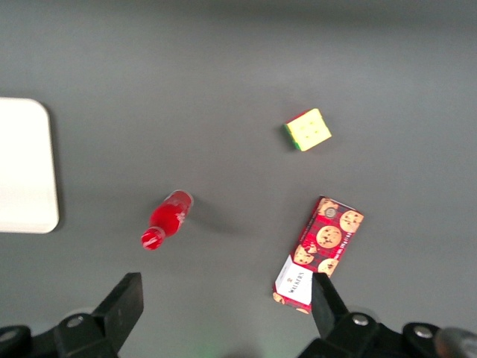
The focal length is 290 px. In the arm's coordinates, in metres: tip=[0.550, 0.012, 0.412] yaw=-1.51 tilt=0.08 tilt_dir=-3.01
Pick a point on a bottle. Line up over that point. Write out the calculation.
Bottle: pixel (166, 220)
Spot straight below the gripper: (236, 162)
Offset right in the picture ≈ -0.113 m
Offset up in the picture ≈ -0.072 m
Picture right, in the arm's axes = (cos(yaw), sin(yaw)) = (cos(-1.51), sin(-1.51)) = (0.061, -0.998)
Picture up, in the arm's axes = (-sin(yaw), cos(yaw)) = (0.998, 0.061)
Move = offset right * picture right + offset up * picture up = -0.113 * (0.061, -0.998) + (-0.072) * (0.998, 0.061) = (-0.079, 0.108) m
New position = tip + move = (0.550, 0.012) + (-0.079, 0.108) = (0.471, 0.120) m
Distance to move = sqrt((-0.079)^2 + 0.108^2) = 0.134 m
Lined up to begin with (within 0.02 m)? 0.134 >= 0.02, so no
